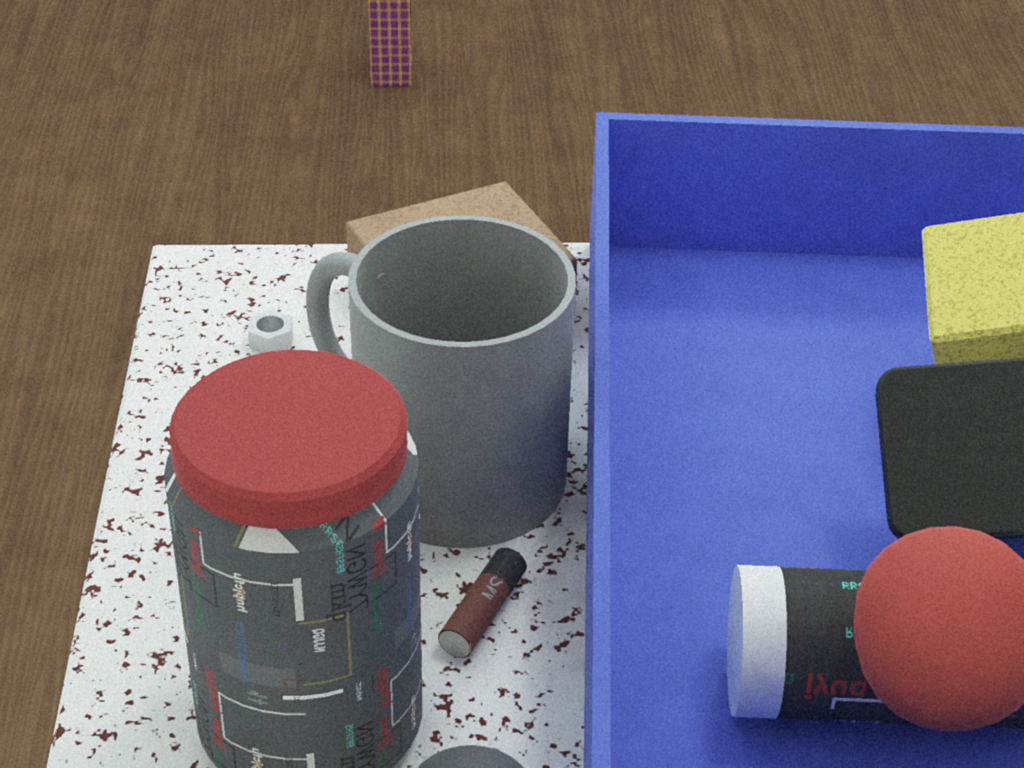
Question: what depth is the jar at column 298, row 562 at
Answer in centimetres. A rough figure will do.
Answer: 57 centimetres

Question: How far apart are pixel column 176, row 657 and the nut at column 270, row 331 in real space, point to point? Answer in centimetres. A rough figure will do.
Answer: 20 centimetres

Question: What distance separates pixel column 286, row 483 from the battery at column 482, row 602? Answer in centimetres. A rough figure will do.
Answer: 16 centimetres

